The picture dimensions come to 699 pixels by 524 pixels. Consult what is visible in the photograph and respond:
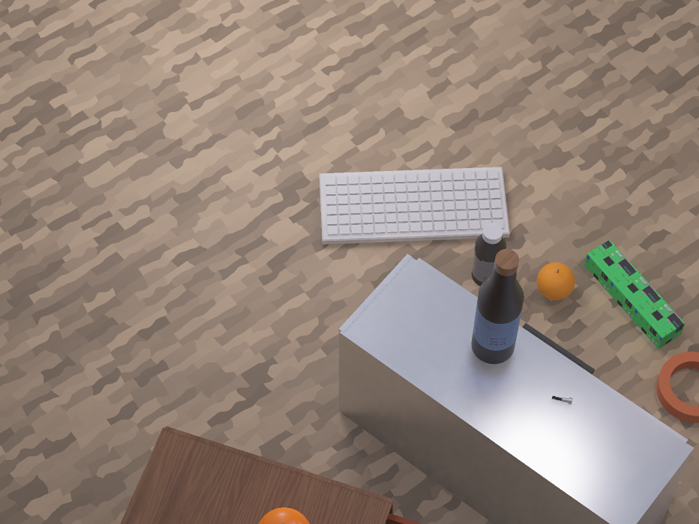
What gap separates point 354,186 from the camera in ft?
8.946

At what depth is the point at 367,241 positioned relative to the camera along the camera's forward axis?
2686 mm

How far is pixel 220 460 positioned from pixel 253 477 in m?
0.050

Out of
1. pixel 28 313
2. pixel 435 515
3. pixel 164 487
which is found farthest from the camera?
pixel 28 313

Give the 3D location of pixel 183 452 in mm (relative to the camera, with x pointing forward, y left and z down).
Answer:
(2201, 218, 250)

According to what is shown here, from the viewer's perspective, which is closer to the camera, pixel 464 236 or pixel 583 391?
pixel 583 391

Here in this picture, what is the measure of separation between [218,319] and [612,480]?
0.717m

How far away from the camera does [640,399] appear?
2.551m

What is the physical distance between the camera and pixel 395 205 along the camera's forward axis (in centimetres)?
270.8

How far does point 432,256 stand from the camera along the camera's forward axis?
105.50 inches

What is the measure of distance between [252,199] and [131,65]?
0.348 m

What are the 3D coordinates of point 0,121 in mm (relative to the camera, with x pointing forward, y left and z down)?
(2811, 585, -236)

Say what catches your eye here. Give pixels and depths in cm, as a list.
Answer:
- bottle (486,252): 256.7 cm
- box (634,294): 260.2 cm

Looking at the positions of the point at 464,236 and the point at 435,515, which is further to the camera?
the point at 464,236

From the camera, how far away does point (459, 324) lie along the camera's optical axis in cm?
232.7

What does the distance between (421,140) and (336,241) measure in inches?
9.78

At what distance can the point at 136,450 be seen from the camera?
2505 mm

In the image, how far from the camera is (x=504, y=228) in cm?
269.0
